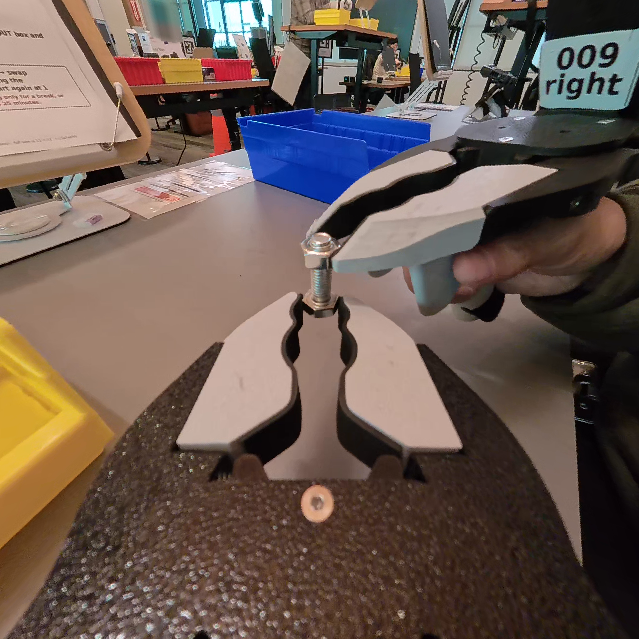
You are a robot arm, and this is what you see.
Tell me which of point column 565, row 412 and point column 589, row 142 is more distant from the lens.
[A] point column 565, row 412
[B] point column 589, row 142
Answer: [A] point column 565, row 412
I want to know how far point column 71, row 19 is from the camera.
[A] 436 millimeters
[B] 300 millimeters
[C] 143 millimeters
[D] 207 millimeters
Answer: [B] 300 millimeters
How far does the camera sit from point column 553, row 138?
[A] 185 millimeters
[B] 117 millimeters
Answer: [B] 117 millimeters
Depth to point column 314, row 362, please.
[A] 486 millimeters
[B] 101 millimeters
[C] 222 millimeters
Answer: [C] 222 millimeters
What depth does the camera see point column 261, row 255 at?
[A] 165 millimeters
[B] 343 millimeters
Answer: [B] 343 millimeters
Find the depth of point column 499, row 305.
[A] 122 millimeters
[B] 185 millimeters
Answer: [B] 185 millimeters
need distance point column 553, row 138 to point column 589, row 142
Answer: 15 millimeters
